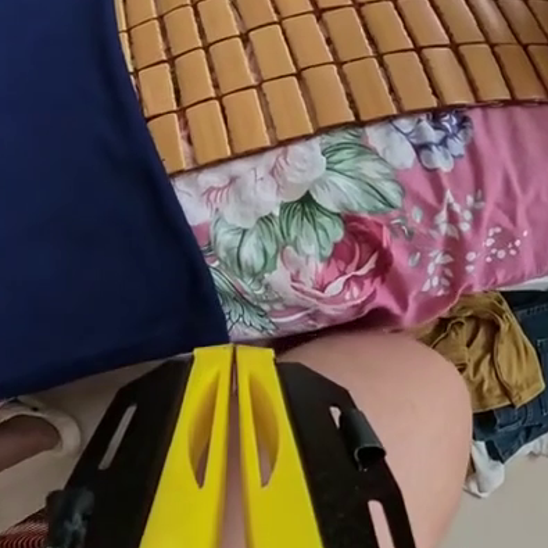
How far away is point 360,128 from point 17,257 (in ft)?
0.761

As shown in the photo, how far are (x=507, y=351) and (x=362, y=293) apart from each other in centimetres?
48.9

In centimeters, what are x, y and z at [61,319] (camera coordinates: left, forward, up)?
(14.1, 23.2, -2.6)

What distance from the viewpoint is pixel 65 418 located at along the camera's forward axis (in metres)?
0.718

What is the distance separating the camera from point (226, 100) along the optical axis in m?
0.220

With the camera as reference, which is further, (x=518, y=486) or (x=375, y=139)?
(x=518, y=486)

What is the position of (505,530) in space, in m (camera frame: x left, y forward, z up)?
(-0.519, 0.628, -0.513)

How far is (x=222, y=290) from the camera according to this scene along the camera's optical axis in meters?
0.225

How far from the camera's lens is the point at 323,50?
0.707ft

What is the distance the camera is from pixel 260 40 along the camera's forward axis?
0.726 ft

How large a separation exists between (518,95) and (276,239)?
170 mm

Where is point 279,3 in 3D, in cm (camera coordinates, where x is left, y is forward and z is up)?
(-0.8, 22.2, 17.5)

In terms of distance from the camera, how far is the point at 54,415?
0.710 meters

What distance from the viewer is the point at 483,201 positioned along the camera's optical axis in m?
0.202

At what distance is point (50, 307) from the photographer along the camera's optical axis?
0.230 meters

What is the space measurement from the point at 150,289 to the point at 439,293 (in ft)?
0.585

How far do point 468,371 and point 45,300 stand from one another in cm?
60.0

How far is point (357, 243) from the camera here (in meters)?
0.214

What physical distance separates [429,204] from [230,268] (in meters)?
0.116

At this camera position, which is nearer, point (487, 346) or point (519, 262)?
point (519, 262)

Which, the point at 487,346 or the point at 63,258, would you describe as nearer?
the point at 63,258
